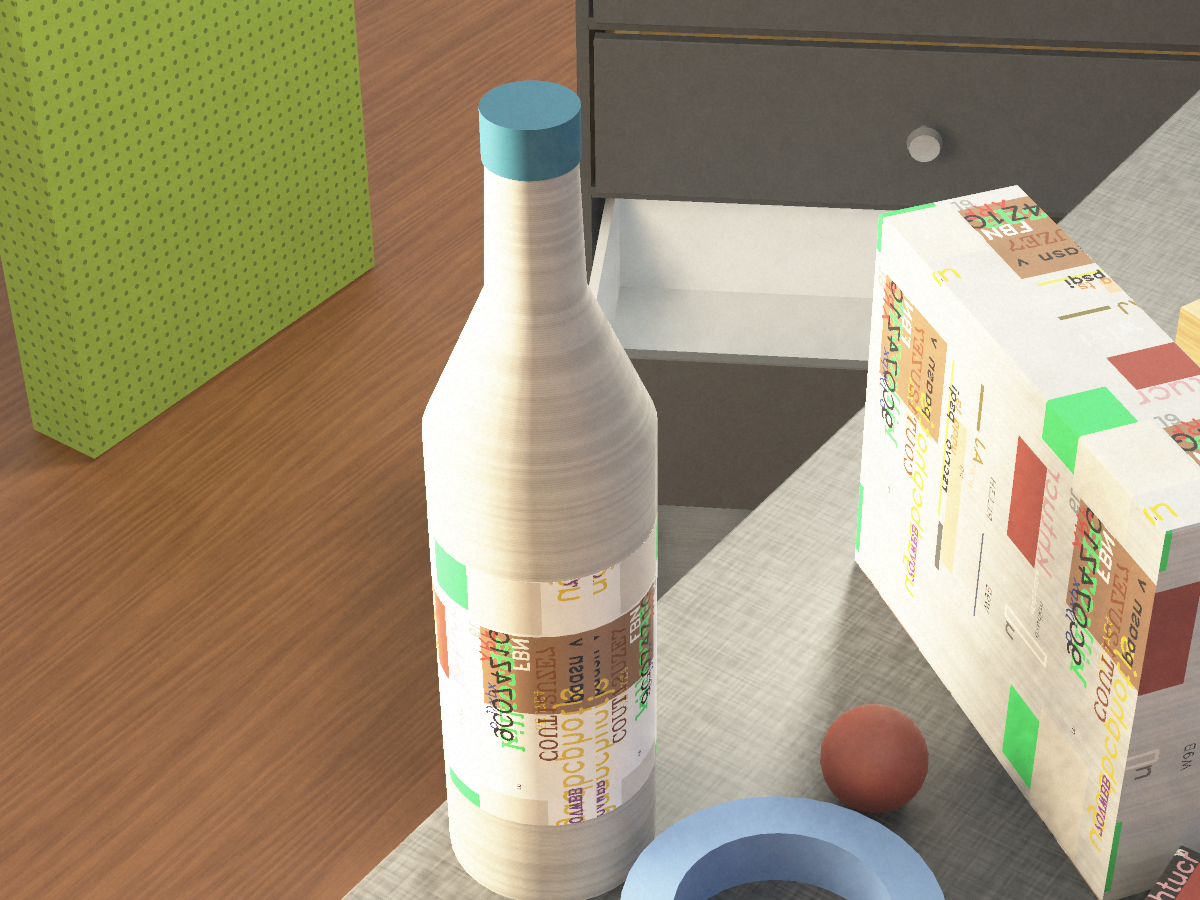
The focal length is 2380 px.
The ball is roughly 1.5in across.
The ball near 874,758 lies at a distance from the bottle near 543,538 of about 7.1in.
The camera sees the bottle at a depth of 29.4in.
